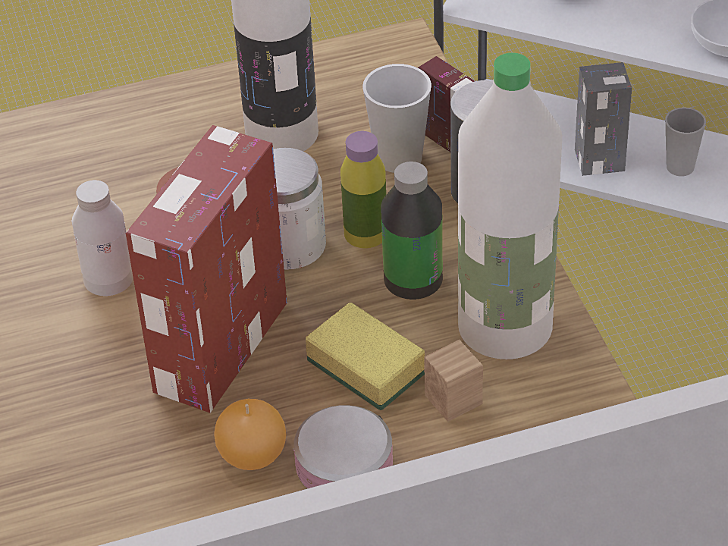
**Let me know the depth of the bottle at pixel [412, 234].
A. 335 centimetres
B. 642 centimetres
C. 175 centimetres**
C.

**Quick one: the spot at pixel [230, 57] or the box at pixel [208, 267], which is farther out from the camera?
A. the spot at pixel [230, 57]
B. the box at pixel [208, 267]**
A.

**quick q: the sponge at pixel [365, 356] under 80 centimetres from the cam?
A. No
B. Yes**
A.

**I need to know: is the spot at pixel [175, 438] over 70 centimetres from the camera?
A. Yes
B. No**
A.

**Distance of the spot at pixel [265, 84] from the lens?
A. 132 centimetres
B. 190 centimetres**
B.

**Say the depth of the spot at pixel [160, 262].
A. 317 centimetres
B. 160 centimetres**
B.

**Please determine how far apart the bottle at pixel [412, 234] and the spot at pixel [657, 141] are.
A. 32 centimetres
B. 55 centimetres
C. 163 centimetres
D. 95 centimetres**
C.

**How long would a straight line from the sponge at pixel [365, 356] to the spot at pixel [591, 481] be?
A. 48 centimetres
B. 135 centimetres
C. 81 centimetres**
A.

